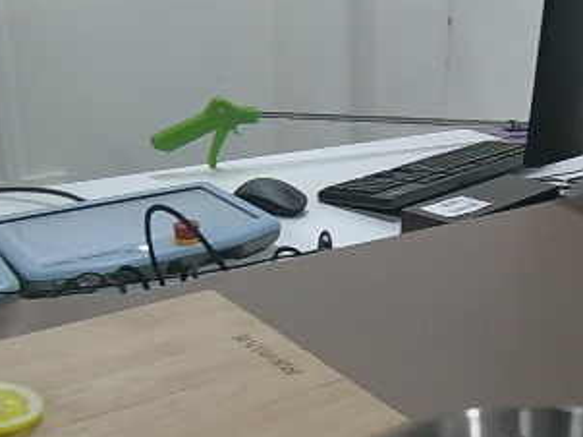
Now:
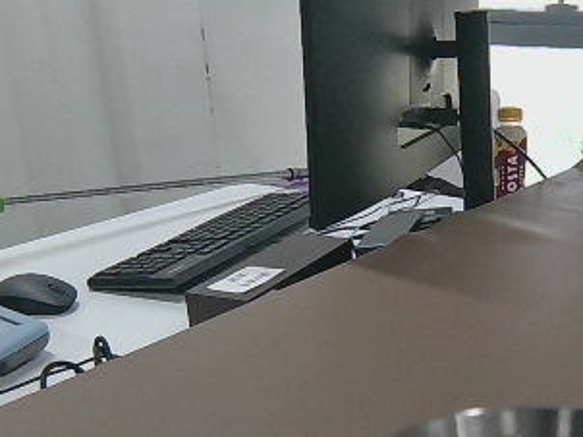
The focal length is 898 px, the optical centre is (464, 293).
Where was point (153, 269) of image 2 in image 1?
[375, 190]
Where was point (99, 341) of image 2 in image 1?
[324, 235]
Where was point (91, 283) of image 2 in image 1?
[321, 195]
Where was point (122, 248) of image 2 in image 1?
[351, 170]
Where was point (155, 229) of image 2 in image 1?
[381, 158]
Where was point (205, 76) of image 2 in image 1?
[447, 27]
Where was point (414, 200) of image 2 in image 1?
out of view
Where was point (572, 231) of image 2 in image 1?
out of view
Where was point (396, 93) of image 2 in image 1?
out of view
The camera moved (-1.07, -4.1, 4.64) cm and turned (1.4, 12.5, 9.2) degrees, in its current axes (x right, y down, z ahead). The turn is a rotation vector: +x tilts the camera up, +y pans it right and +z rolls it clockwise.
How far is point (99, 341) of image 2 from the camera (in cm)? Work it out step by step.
In image 1: (324, 235)
Lens distortion: small
Without the rotation = (324, 235) rotated by (-1.4, -12.5, -9.2) degrees = (108, 295)
Shift in y = 295 − 341 = -46 px
Pixels from centre = 295 − 293 = 2 px
Depth = (focal length × move down − pixels from centre × move ahead) ÷ shift = (898 × (-4.1) − 2 × 4.64) ÷ (-46) = (-3681.8 − 9.28) ÷ (-46) = -3691.08 ÷ (-46) = 80.2 cm
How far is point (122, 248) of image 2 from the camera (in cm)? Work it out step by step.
In image 1: (351, 170)
Lens distortion: small
Without the rotation = (351, 170) rotated by (-1.4, -12.5, -9.2) degrees = (127, 223)
Shift in y = 223 − 248 = -25 px
Pixels from centre = 223 − 293 = -70 px
Depth = (focal length × move down − pixels from centre × move ahead) ÷ shift = (898 × (-4.1) − (-70) × 4.64) ÷ (-25) = (-3681.8 − (-324.8)) ÷ (-25) = -3357 ÷ (-25) = 134.3 cm
